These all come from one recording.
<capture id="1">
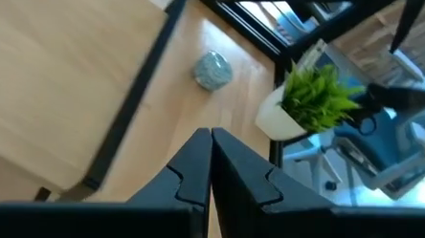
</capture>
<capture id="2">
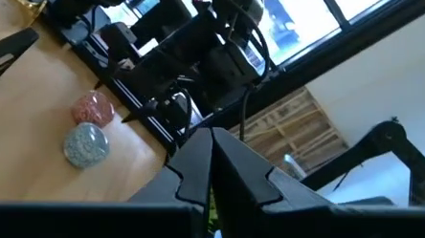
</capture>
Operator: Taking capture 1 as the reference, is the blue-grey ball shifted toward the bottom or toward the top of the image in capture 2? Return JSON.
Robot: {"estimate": "toward the bottom"}
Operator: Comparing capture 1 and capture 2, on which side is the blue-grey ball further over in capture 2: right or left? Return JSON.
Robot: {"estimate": "left"}
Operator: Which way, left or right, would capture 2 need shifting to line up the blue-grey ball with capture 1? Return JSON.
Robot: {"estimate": "right"}
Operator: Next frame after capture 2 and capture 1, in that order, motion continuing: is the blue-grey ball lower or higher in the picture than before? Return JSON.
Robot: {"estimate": "higher"}
